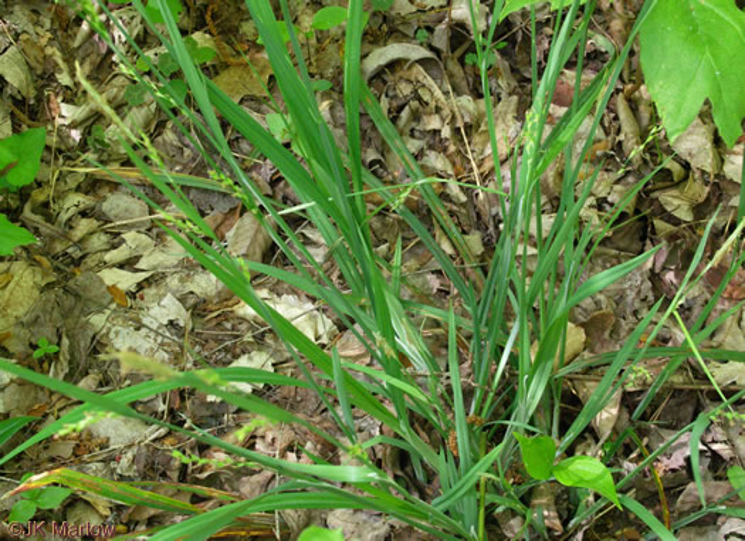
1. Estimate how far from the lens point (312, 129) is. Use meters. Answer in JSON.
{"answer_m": 0.484}
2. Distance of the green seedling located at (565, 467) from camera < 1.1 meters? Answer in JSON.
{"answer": true}
